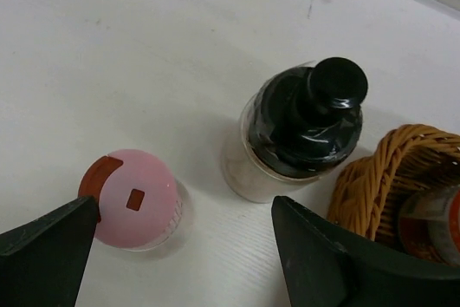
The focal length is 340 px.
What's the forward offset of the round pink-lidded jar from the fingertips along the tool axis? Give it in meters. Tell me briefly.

The round pink-lidded jar: 0.011 m.

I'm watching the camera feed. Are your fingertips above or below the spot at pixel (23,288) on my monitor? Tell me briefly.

The fingertips appear above the spot at pixel (23,288) in the image.

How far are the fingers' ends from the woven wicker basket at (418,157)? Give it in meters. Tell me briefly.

Close to 0.193 m.

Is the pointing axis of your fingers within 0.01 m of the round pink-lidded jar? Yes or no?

No

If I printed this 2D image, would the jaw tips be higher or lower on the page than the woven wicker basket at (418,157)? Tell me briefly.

The jaw tips are lower in the 2D image.

